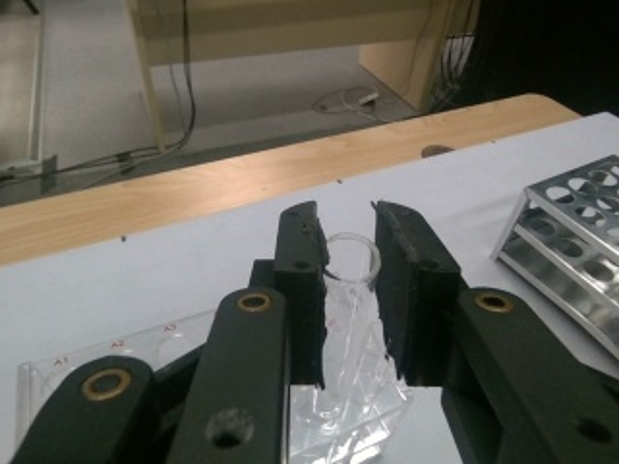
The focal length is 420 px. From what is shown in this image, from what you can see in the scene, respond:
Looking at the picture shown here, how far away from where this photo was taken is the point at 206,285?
12.13 inches

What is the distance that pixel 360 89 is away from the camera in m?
2.03

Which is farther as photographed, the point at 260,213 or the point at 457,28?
the point at 457,28

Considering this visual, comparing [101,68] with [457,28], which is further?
[101,68]

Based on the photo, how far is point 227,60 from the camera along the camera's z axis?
7.169 feet

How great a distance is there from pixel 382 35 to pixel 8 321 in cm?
159.0

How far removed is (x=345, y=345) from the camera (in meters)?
0.11

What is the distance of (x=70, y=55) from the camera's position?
7.243 feet

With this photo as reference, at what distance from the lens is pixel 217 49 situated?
1.38 metres

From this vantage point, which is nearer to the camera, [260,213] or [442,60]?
[260,213]

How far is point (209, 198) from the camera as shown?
40.8 centimetres

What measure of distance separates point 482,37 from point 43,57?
7.037 ft

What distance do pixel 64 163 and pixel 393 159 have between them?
4.783ft

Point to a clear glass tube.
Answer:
(349, 263)

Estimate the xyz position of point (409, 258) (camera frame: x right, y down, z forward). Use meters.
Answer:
(0.020, 0.005, 0.084)

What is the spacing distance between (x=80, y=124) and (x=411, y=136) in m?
1.65

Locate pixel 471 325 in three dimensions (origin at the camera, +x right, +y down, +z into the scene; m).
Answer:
(0.026, 0.015, 0.068)

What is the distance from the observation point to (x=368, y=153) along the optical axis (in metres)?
0.48
